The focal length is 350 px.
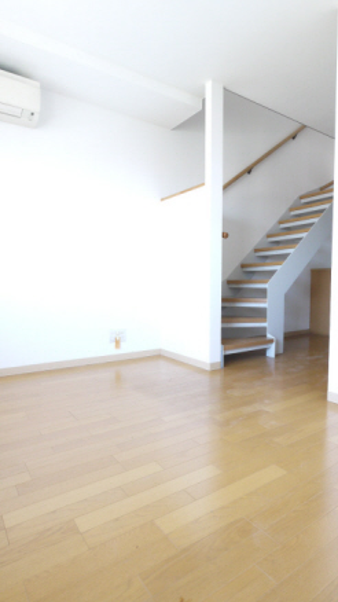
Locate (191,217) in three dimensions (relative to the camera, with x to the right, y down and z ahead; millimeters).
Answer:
(213, -763, 3184)

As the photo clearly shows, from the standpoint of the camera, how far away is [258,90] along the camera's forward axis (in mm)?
3063

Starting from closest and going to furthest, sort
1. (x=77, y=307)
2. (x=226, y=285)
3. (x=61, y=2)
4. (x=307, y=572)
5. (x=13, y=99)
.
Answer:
(x=307, y=572), (x=61, y=2), (x=13, y=99), (x=77, y=307), (x=226, y=285)

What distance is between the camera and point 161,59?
8.75 feet

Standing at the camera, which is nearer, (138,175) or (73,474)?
(73,474)

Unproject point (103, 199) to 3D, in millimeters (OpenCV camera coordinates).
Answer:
(-606, -949, 3308)

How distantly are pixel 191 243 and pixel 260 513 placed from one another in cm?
238

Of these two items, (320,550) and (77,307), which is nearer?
(320,550)

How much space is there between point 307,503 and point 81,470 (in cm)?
88

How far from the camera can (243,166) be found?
4391 mm

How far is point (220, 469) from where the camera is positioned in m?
1.43

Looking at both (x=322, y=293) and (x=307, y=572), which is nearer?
(x=307, y=572)

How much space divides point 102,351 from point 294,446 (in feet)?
7.01

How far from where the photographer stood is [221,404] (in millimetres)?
2196

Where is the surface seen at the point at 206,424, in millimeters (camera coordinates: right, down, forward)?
(210, 673, 1898)

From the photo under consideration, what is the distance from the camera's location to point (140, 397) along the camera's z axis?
234 centimetres

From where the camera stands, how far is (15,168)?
2.89 meters

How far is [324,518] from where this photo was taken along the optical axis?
1114 mm

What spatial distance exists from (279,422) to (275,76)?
271cm

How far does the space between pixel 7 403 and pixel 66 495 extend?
1179 mm

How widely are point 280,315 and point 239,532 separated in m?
2.80

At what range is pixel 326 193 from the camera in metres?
4.53

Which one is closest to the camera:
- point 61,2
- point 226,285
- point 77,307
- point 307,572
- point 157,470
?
point 307,572
